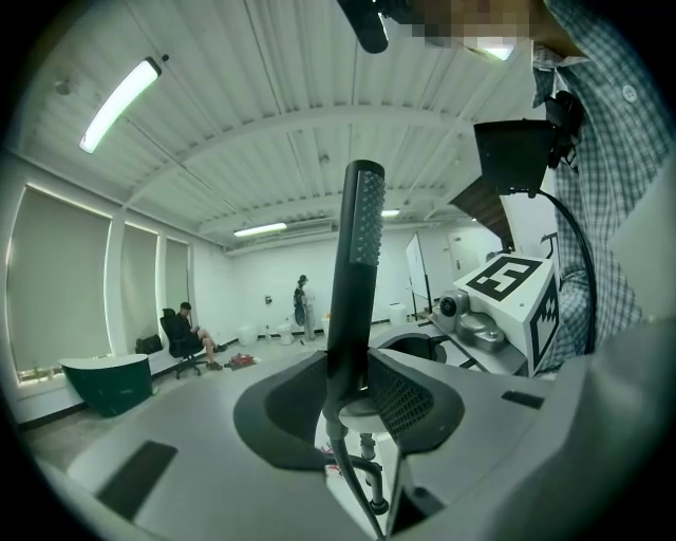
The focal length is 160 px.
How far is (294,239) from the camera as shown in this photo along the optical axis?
13.802 ft

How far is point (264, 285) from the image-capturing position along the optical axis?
448.9 centimetres

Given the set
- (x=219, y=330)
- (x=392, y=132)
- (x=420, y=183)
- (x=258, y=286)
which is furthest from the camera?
(x=258, y=286)

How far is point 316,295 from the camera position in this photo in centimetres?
453.5

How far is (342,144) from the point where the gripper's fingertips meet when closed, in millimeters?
2493

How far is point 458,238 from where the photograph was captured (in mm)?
4839

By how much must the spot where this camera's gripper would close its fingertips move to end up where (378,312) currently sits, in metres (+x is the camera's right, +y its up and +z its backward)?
(1.042, -1.170, -4.469)

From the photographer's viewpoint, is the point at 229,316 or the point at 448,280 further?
the point at 448,280

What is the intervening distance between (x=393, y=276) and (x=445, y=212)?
2452 millimetres

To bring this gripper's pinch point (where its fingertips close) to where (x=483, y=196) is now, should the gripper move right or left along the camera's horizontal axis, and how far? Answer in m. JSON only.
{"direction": "right", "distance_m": 3.117}

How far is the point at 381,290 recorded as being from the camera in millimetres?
4623

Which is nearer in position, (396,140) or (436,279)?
(396,140)

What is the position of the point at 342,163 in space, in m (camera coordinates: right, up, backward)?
(-0.004, 1.688, -2.236)

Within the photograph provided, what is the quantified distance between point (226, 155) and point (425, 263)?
5.359 meters

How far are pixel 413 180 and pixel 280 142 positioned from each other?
2.512m

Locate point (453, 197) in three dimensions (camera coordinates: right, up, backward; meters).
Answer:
(2.513, 1.680, -3.034)

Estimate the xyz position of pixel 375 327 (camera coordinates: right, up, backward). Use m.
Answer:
(0.896, -1.555, -4.241)

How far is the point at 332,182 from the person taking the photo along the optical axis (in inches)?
106.15

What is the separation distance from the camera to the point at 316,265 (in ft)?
15.031

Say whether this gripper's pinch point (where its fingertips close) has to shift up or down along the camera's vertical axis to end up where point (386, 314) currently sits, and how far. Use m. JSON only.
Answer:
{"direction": "down", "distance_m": 1.242}

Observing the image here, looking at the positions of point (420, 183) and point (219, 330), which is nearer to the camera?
point (420, 183)

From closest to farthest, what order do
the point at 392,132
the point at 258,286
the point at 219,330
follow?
the point at 392,132 → the point at 219,330 → the point at 258,286

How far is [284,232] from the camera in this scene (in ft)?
13.263

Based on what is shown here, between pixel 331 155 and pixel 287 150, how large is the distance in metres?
0.624

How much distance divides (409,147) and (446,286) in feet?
14.289

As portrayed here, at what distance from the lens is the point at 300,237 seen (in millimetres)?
4204

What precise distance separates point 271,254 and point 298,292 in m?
1.694
